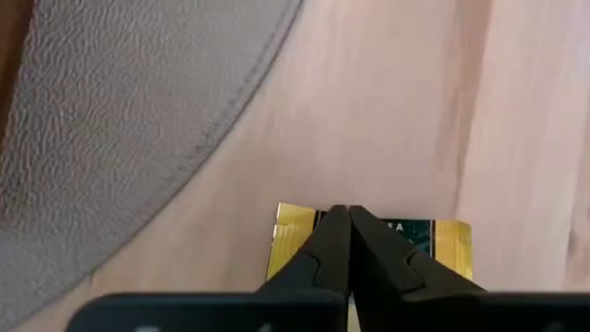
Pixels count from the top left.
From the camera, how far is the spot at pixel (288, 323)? 35 mm.
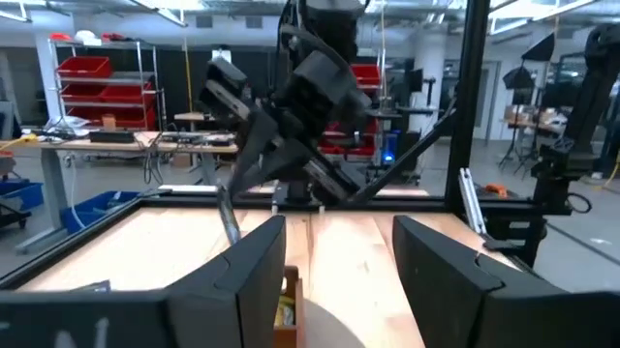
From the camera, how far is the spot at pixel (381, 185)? 715 mm.
